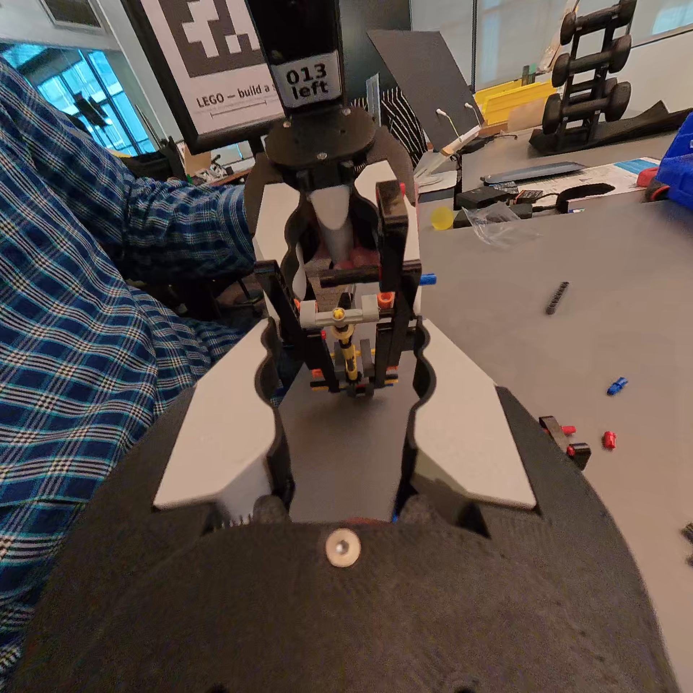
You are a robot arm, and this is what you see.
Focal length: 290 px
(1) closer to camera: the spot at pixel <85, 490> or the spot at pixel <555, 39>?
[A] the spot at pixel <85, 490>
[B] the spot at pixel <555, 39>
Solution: A
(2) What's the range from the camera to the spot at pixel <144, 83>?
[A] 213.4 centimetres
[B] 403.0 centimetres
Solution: B
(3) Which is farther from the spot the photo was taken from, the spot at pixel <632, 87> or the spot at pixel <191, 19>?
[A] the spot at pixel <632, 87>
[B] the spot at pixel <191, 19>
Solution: A
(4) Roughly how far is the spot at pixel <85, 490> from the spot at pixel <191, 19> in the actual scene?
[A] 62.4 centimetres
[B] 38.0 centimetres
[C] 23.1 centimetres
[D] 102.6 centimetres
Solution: A
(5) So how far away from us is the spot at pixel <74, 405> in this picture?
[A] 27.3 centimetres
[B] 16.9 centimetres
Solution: B
